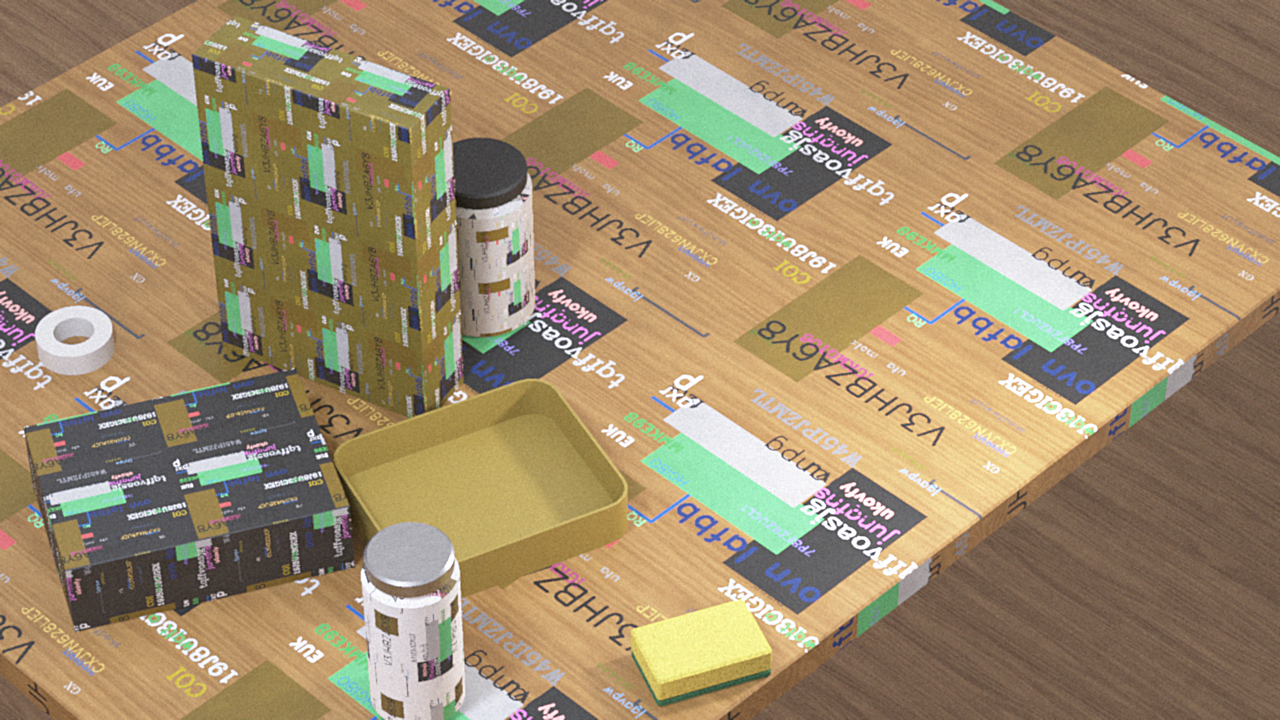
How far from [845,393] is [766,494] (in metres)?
0.129

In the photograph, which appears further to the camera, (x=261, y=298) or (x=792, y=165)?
(x=792, y=165)

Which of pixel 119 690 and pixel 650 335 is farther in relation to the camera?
pixel 650 335

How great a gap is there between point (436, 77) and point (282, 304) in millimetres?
395

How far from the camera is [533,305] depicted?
272.0 cm

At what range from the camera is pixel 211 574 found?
2.477 m

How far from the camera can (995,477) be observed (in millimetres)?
2590

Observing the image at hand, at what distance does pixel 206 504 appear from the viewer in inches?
97.56

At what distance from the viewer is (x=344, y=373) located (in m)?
2.644

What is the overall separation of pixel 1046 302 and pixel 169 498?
0.723 meters

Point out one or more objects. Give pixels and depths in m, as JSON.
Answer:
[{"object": "jar", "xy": [413, 623], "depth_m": 2.326}, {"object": "tray", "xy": [490, 482], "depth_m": 2.582}]

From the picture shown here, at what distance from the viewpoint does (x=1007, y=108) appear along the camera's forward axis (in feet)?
9.598

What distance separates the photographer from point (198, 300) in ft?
8.992

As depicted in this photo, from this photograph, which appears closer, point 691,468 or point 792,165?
point 691,468

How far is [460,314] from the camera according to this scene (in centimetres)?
268.9

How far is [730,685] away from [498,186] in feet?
1.447

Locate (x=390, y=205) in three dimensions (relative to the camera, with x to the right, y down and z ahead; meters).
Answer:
(-0.181, -0.112, 2.501)

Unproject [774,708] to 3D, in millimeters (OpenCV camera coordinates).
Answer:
(144, 372, 3690)
